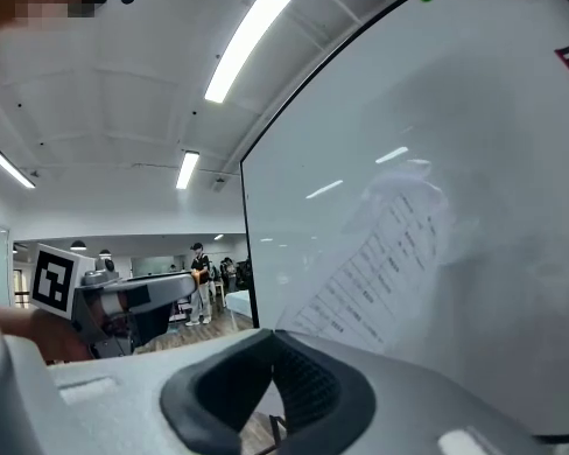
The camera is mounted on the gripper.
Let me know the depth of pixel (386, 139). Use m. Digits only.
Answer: 0.31
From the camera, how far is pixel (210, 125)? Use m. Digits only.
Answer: 2.83
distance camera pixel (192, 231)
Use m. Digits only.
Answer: 4.14
